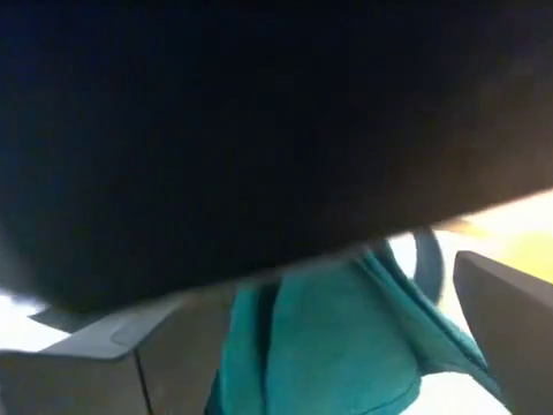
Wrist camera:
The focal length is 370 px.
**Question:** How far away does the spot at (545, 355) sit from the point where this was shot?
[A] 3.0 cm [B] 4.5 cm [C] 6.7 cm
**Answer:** [C] 6.7 cm

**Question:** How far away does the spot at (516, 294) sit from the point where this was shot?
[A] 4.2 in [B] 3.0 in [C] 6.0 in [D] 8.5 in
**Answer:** [B] 3.0 in

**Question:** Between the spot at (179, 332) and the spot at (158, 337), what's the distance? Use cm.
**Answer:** 0.8 cm.

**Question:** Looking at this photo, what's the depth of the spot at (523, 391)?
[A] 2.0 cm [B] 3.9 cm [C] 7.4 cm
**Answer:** [C] 7.4 cm

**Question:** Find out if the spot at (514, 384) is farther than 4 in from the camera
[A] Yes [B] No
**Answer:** [B] No

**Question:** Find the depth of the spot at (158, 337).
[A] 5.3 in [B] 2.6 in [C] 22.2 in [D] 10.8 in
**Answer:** [B] 2.6 in

